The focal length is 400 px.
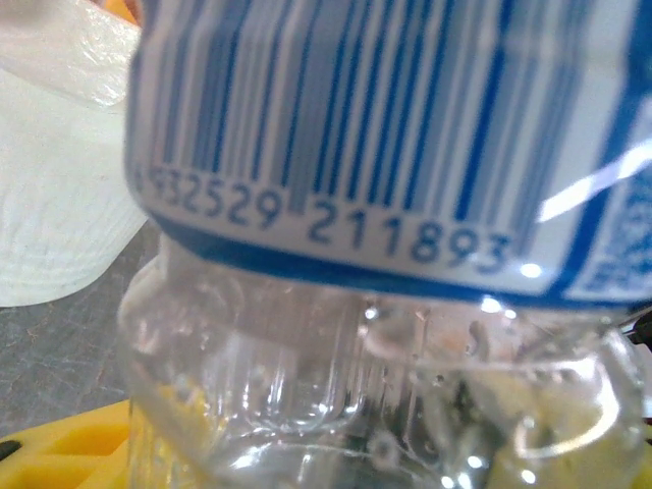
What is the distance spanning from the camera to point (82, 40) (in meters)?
0.189

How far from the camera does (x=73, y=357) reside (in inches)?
14.25

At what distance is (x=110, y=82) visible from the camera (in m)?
0.207

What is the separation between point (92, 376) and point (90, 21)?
0.304 m

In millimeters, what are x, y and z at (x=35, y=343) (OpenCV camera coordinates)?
(-251, 86, 348)

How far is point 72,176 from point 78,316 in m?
0.187

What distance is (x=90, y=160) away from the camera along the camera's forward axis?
0.819 ft

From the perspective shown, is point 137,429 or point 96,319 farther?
point 96,319

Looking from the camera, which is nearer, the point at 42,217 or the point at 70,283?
the point at 42,217

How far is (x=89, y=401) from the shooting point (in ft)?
1.146

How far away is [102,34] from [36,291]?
0.260m

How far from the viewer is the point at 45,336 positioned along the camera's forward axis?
1.170ft

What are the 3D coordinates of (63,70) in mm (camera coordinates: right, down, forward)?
(-129, -88, 199)

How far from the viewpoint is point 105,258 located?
1.135ft

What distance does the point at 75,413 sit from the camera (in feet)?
1.108

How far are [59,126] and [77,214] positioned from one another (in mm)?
78

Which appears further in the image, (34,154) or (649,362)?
(649,362)
